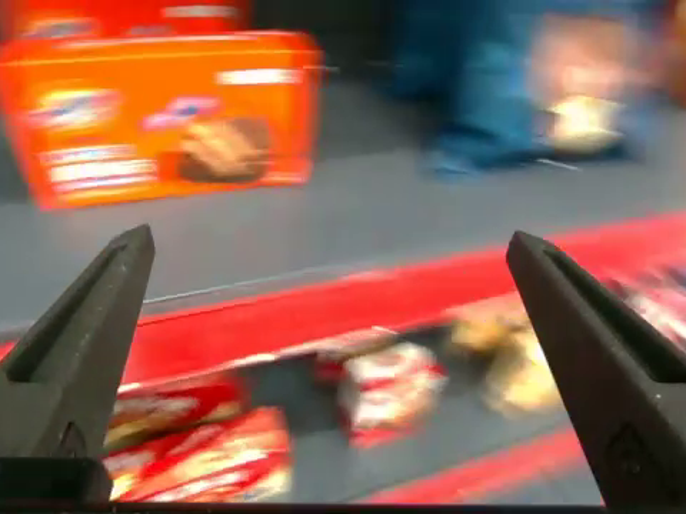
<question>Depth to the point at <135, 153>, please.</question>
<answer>~30 cm</answer>
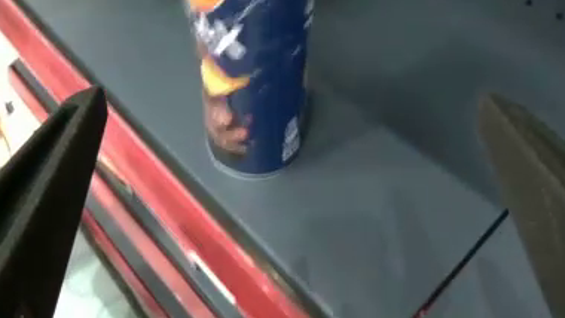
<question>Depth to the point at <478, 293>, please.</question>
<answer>~28 cm</answer>
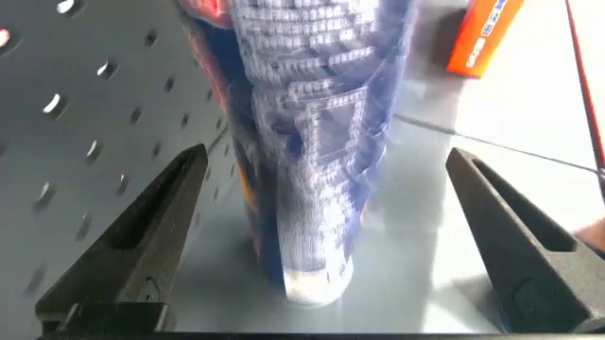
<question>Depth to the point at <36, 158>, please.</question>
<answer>~11 cm</answer>
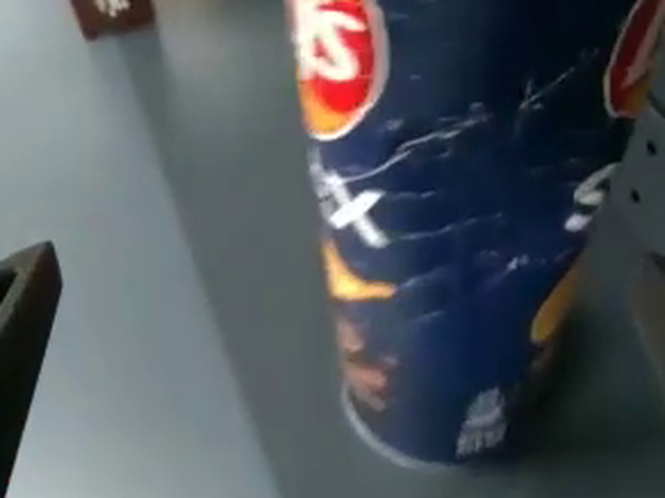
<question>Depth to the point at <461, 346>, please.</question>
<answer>~19 cm</answer>
